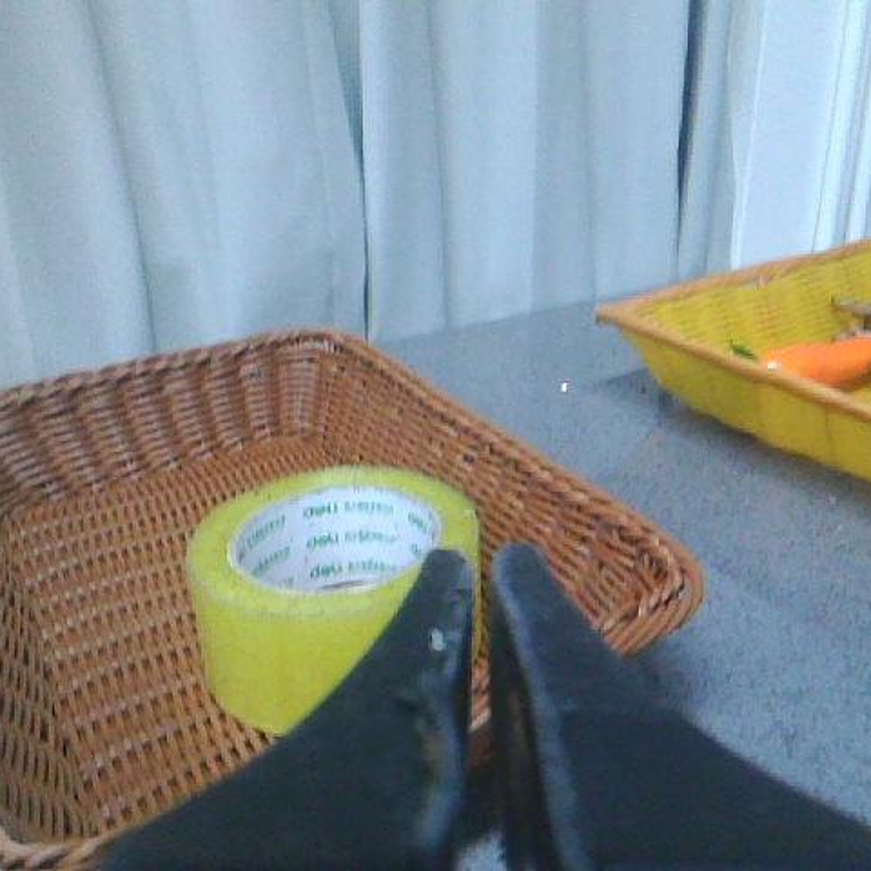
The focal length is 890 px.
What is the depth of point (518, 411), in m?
0.607
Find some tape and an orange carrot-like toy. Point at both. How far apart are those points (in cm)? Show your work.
Tape: at (305, 563), depth ≈ 38.3 cm
Orange carrot-like toy: at (846, 362), depth ≈ 58.5 cm
Difference across the image ≈ 32.7 cm
Depth difference = 58.5 - 38.3 = 20.2 cm
Total distance = sqrt(difference across the image^2 + depth difference^2) = sqrt(32.7^2 + 20.2^2) = 38.4 cm
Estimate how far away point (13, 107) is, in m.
0.549
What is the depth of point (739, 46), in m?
0.823
